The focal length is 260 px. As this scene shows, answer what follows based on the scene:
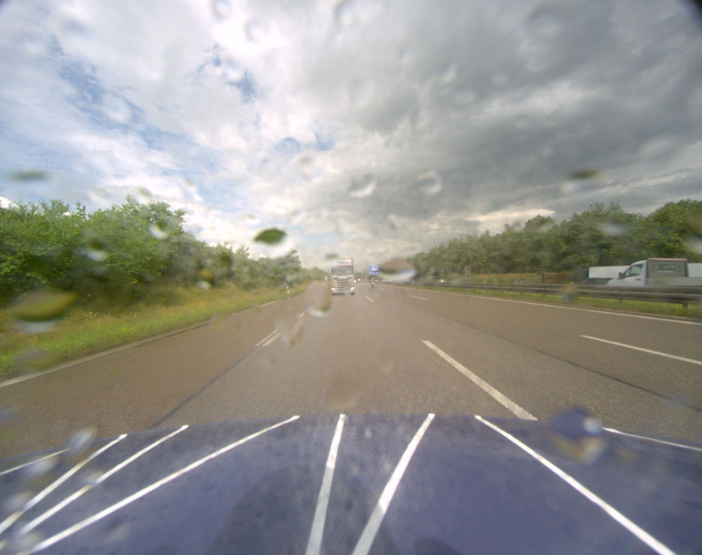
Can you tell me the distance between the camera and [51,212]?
1074cm

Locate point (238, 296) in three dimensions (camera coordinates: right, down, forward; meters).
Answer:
(-12.25, 2.12, 28.07)

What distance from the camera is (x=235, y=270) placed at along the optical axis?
32368 mm

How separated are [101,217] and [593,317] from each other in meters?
22.8

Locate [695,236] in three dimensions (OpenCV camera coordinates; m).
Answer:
(51.86, -6.13, 41.49)

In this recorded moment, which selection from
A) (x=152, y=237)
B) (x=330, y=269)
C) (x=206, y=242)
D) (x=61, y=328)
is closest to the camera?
(x=61, y=328)

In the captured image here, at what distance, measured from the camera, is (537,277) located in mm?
72203

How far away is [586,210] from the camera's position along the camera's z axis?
76.5 metres

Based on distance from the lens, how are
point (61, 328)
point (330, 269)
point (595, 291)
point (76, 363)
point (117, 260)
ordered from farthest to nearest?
1. point (330, 269)
2. point (117, 260)
3. point (595, 291)
4. point (61, 328)
5. point (76, 363)

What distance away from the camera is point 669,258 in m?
43.0

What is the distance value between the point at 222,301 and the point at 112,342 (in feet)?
57.8

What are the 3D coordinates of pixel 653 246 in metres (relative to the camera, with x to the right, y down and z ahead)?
(48.48, -5.00, 43.99)

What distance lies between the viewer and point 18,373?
4.84 m

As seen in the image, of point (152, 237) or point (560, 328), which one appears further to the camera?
point (152, 237)

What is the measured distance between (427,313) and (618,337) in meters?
6.01

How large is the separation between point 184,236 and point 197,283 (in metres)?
4.76

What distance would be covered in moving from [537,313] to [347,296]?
16.1 metres

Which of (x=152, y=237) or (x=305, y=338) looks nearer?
(x=305, y=338)

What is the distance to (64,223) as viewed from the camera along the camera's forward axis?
34.9 ft

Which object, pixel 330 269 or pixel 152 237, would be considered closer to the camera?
pixel 152 237

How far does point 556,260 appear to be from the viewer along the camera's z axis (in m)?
59.0

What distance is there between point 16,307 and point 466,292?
2699cm

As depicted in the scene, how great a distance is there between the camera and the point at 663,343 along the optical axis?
20.0 feet
